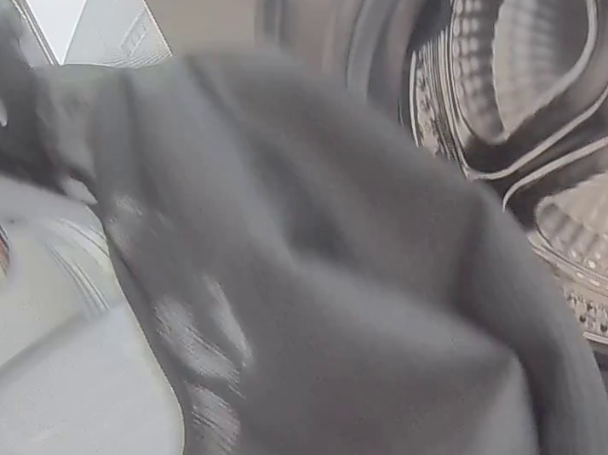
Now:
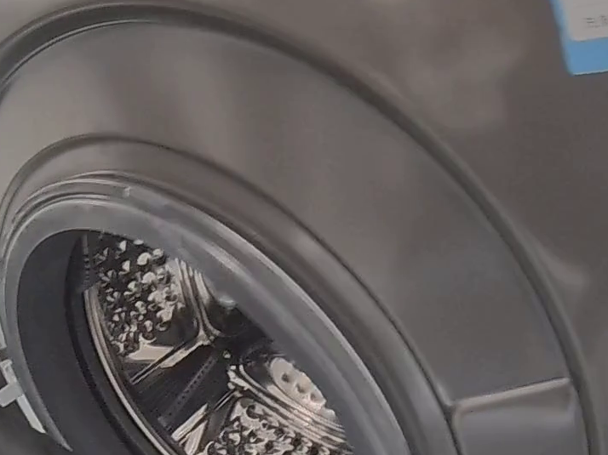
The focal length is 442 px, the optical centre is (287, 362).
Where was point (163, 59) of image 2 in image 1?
out of view
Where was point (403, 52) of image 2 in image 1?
out of view
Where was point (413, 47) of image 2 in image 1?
out of view
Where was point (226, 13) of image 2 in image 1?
out of view
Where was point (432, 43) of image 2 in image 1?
out of view
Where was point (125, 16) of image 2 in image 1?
out of view
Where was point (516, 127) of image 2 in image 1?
out of view
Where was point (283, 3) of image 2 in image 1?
out of view
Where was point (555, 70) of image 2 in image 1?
out of view
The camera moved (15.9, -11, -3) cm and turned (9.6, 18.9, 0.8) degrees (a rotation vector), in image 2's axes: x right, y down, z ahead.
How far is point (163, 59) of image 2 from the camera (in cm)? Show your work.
In image 1: out of view, so can't triangulate
Depth by eye ~ 12.4 cm
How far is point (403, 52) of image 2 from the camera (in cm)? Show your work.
In image 1: out of view, so can't triangulate
Depth by eye ~ 8.9 cm
